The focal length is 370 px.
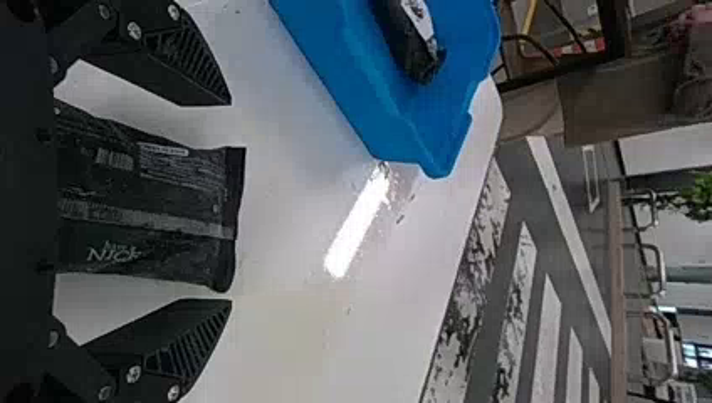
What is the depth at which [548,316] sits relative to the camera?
3293 mm

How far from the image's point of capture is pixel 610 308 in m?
5.648

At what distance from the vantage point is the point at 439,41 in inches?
20.43

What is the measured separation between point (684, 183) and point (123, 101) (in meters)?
8.940

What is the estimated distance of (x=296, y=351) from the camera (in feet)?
0.899

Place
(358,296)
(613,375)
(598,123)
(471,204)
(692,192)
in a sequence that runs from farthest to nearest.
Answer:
(692,192)
(613,375)
(598,123)
(471,204)
(358,296)

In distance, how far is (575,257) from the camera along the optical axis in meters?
4.417

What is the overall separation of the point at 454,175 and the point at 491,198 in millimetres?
2232

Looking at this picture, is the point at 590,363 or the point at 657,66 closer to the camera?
the point at 657,66

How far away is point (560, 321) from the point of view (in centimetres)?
355.2

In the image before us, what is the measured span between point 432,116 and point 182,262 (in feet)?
0.971

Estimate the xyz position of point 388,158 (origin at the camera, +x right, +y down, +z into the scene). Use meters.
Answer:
(0.027, -0.040, 0.356)

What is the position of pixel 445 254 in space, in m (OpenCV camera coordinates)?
(0.110, 0.070, 0.472)

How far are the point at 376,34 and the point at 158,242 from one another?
32.4 cm

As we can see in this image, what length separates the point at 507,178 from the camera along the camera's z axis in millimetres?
2936

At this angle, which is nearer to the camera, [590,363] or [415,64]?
[415,64]

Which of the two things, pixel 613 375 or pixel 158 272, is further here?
pixel 613 375

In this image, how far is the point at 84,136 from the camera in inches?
6.66

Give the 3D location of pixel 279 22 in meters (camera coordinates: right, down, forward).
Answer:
(-0.067, -0.145, 0.297)

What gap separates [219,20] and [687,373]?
9.080m

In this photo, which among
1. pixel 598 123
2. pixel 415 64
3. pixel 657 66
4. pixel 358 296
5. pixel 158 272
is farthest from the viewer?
pixel 598 123

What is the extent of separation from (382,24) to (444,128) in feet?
0.462

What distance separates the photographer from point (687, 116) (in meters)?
1.001
